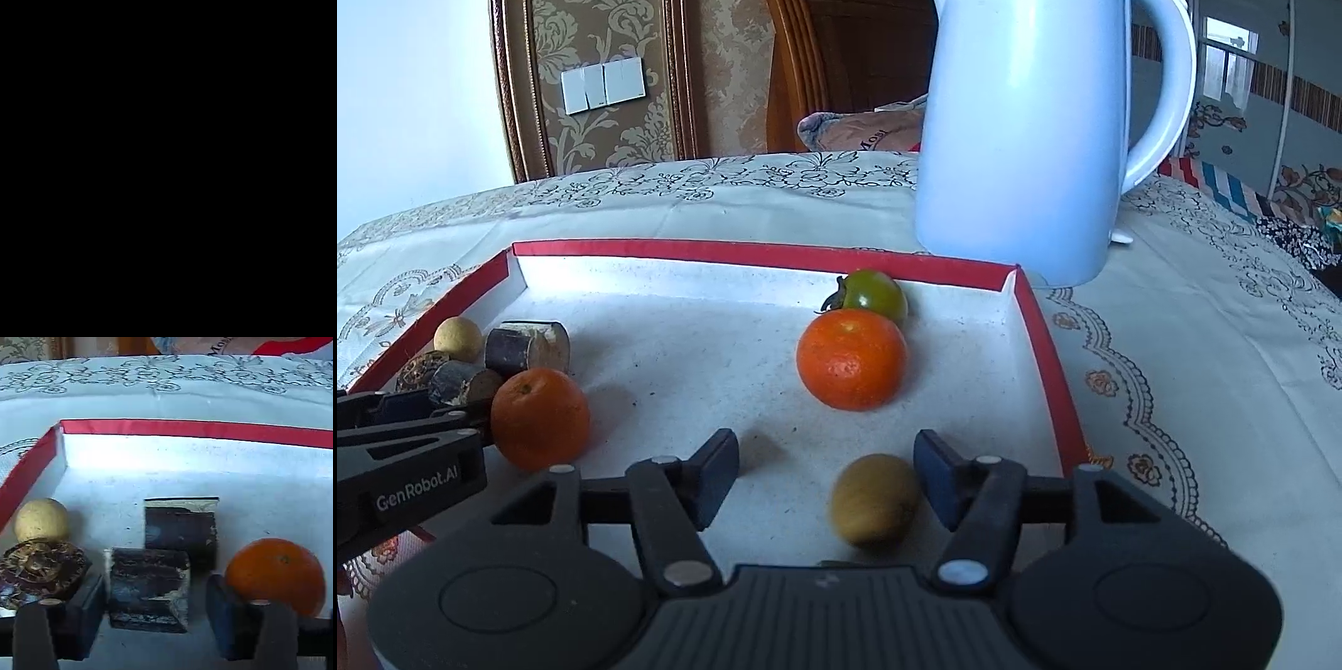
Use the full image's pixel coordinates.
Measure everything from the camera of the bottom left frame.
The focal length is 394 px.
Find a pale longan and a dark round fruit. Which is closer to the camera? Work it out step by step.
Pale longan: pixel (42, 519), depth ~ 17.8 cm
Dark round fruit: pixel (35, 574), depth ~ 14.9 cm
Comparison: 14.9 < 17.8
Closer: dark round fruit
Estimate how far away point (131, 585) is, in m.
0.13
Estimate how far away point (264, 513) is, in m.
0.22
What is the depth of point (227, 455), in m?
0.25
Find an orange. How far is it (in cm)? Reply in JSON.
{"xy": [274, 574], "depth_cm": 13.7}
